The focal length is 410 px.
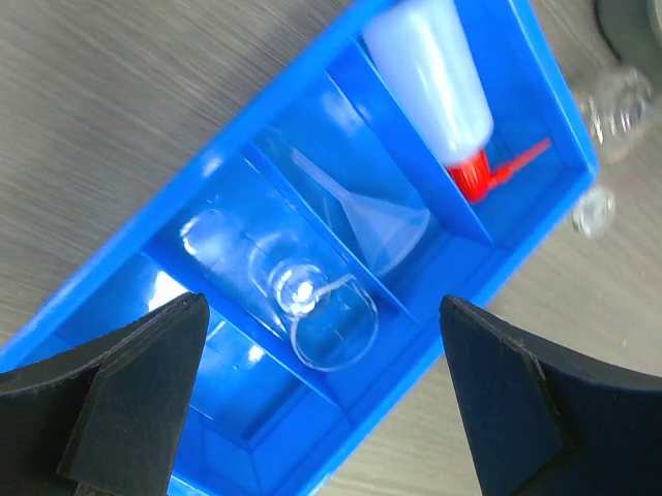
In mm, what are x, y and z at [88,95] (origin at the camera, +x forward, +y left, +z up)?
(237, 144, 91)

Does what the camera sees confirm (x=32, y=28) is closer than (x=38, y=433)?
No

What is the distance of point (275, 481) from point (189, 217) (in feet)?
0.631

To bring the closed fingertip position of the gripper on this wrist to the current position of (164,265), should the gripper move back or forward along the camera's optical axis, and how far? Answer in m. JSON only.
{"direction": "forward", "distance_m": 0.086}

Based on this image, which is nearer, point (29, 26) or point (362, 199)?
point (29, 26)

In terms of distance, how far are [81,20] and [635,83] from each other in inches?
16.07

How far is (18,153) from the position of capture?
0.757ft

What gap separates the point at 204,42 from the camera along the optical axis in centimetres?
25.3

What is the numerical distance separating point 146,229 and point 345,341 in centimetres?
19.8

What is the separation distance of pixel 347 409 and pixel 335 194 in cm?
15.6

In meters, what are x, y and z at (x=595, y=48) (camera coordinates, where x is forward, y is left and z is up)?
(0.372, -0.244, 0.187)

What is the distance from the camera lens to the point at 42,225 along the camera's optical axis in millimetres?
244

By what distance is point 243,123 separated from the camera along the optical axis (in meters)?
0.192

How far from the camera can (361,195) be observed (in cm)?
31.5

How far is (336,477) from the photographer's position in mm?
379

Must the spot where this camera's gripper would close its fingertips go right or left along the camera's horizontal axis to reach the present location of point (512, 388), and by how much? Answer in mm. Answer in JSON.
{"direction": "right", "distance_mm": 44}

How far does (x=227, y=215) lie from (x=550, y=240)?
0.322 m

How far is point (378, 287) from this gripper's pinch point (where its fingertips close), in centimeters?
15.5

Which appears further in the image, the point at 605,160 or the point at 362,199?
the point at 605,160

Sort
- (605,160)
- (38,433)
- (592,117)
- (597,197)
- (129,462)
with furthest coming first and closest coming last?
(605,160) > (592,117) > (597,197) > (129,462) > (38,433)

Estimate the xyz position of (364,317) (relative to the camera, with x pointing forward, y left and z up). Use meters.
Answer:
(0.342, -0.027, -0.057)

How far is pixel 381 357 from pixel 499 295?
0.170m

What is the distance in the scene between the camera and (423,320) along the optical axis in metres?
0.294

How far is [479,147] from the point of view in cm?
28.4

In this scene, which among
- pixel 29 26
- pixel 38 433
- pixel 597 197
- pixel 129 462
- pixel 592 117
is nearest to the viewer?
pixel 38 433

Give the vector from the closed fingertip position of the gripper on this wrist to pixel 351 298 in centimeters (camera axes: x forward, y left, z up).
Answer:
(18.6, -1.9, -2.1)

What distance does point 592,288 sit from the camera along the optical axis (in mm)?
454
